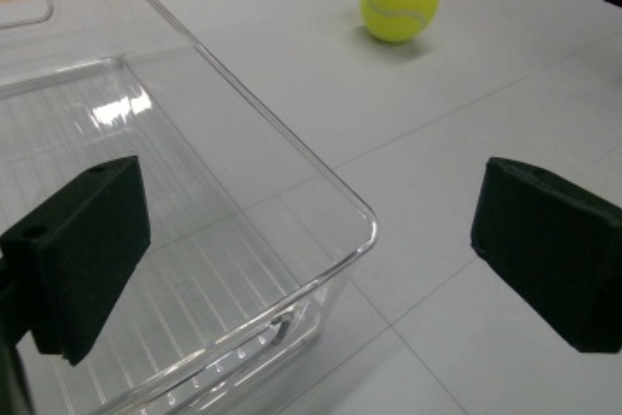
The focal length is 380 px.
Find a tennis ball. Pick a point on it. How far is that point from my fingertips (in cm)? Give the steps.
Where the fingertips would meet: pixel (303, 191), depth ≈ 10.8 cm
Tennis ball: pixel (401, 25), depth ≈ 31.5 cm
Ahead = object depth − fingertip depth = 31.5 − 10.8 = 20.7 cm
Right of the fingertips ≈ 9.2 cm
Down from the fingertips ≈ -15.0 cm
Distance = √(ahead² + right² + down²) = √(20.7² + 9.2² + (-15.0)²) = 27.2 cm
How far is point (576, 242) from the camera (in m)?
0.067
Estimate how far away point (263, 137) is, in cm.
24.4
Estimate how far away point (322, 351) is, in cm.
16.0
